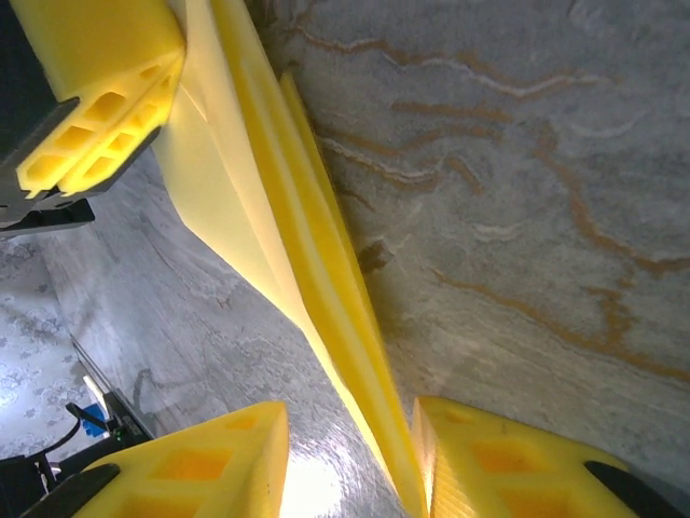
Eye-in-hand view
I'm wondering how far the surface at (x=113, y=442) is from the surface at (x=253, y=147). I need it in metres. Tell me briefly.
The straight-line distance between the surface at (x=253, y=147) and the surface at (x=113, y=442) is 0.423 m.
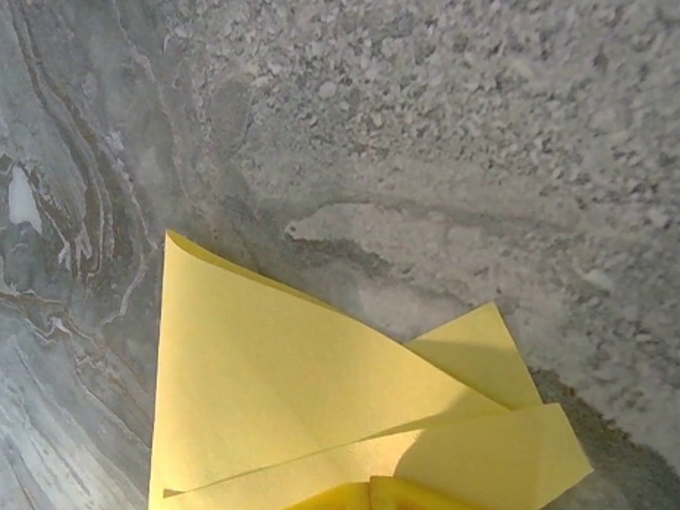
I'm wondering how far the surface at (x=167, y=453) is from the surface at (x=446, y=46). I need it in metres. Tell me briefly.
The straight-line distance between the surface at (x=446, y=46) and the surface at (x=167, y=453) is 0.103 m.
